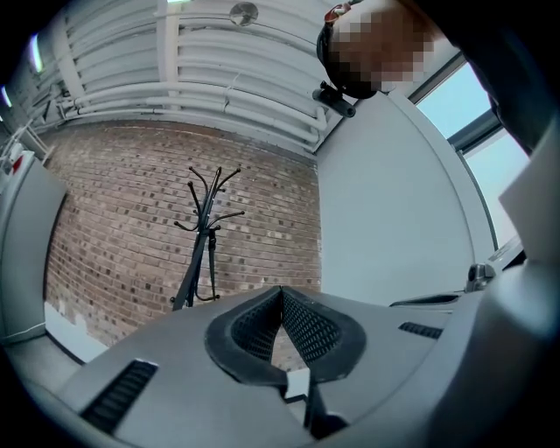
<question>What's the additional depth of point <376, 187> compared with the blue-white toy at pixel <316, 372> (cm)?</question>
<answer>I can't tell, because I don't see any blue-white toy.</answer>
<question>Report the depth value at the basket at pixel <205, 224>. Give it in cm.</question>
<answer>I can't tell, because I don't see any basket.</answer>
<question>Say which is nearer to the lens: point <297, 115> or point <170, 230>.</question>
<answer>Pretty sure it's point <170, 230>.</answer>
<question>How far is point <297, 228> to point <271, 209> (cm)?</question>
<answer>The distance is about 28.9 centimeters.</answer>
